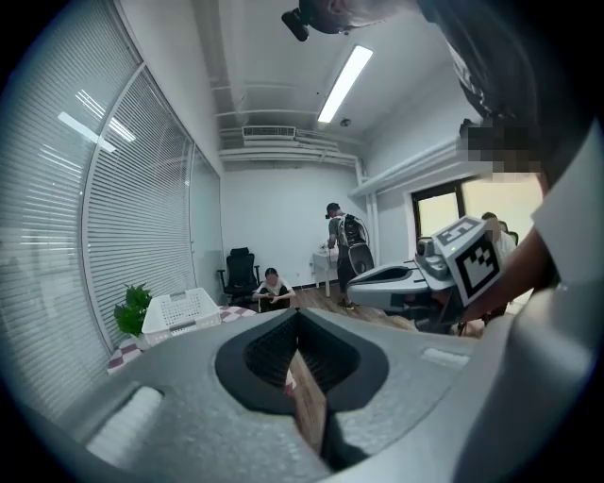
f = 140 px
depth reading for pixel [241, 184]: 2.7 metres
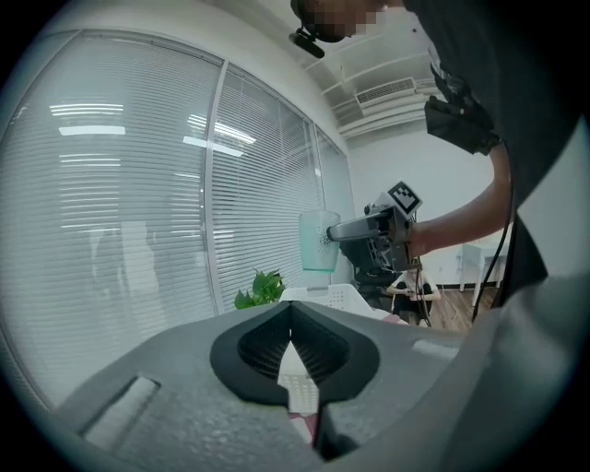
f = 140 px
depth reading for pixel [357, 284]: 2.2 metres
